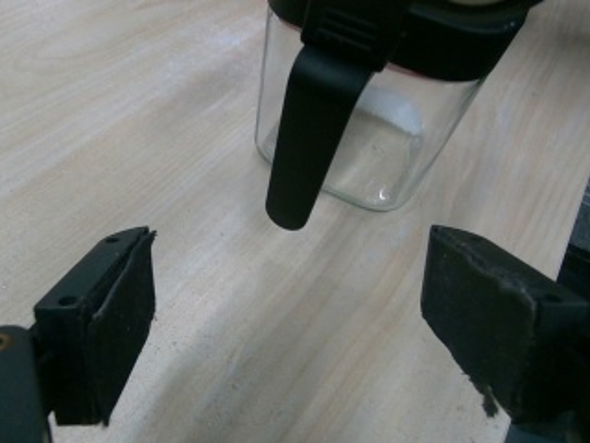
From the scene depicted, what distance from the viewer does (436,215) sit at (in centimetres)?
17.8

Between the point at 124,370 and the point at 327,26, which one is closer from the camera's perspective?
the point at 124,370

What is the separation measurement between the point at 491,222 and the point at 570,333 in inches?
4.68

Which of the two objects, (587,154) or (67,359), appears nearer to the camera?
(67,359)

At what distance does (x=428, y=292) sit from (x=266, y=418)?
0.062m

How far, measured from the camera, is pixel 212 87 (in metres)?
0.204

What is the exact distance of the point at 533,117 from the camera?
0.230m

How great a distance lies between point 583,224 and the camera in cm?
83.9

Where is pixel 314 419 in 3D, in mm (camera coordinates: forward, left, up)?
(123, -6, -61)

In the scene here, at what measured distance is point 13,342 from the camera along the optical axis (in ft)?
0.196

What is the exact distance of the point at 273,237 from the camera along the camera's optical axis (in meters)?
0.159

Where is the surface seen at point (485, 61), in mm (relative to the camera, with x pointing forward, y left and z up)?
(117, -53, 45)

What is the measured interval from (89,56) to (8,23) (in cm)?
5.7

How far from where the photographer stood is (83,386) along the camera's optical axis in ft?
0.209

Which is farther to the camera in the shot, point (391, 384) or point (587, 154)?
point (587, 154)

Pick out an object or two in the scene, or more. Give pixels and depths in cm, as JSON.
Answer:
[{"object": "jar", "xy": [382, 157], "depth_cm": 15.0}]

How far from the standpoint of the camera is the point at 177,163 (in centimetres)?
17.2

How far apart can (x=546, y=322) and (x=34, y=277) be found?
146 millimetres
